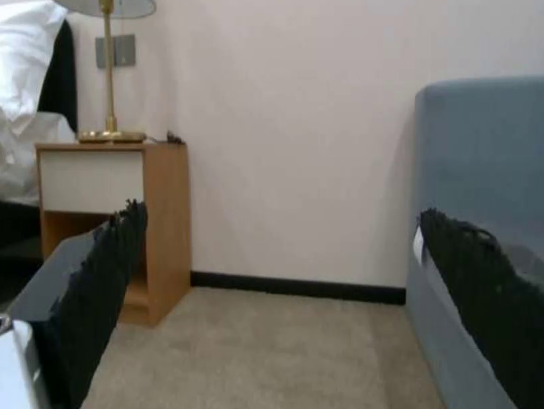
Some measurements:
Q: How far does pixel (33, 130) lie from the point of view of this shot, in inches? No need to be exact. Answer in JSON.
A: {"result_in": 44}
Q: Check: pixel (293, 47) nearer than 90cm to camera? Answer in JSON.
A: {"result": false}
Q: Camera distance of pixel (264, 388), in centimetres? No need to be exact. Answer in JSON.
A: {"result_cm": 79}
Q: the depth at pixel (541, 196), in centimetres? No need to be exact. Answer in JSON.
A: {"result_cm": 94}
